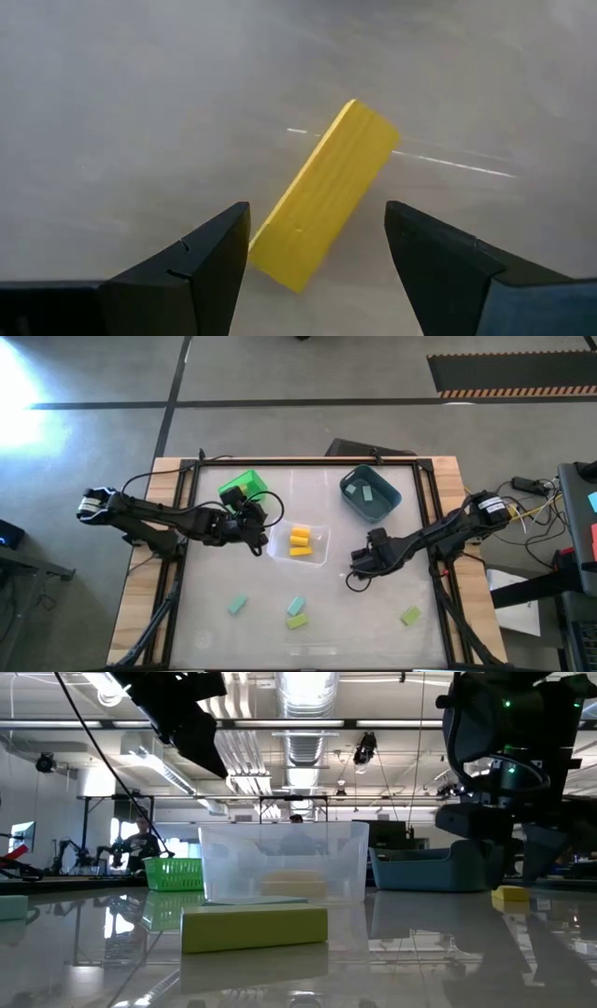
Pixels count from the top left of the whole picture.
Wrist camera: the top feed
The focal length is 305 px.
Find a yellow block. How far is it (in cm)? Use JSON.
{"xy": [324, 190], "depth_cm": 10.3}
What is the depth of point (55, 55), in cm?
12.2
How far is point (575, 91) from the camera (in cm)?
13.6
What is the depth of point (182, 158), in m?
0.124
